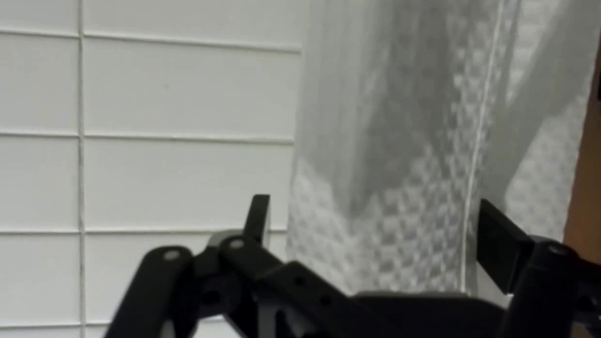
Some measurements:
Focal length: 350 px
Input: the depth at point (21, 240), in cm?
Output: 26.8 cm, roughly.
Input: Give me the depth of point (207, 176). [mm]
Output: The camera is 280 mm from point (207, 176).
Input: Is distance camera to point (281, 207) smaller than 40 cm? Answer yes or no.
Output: yes
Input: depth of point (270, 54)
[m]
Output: About 0.278 m from the camera.
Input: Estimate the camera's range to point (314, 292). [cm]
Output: About 8.5 cm from the camera.
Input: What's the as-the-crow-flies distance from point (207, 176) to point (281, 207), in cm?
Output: Best guess: 6.4 cm.
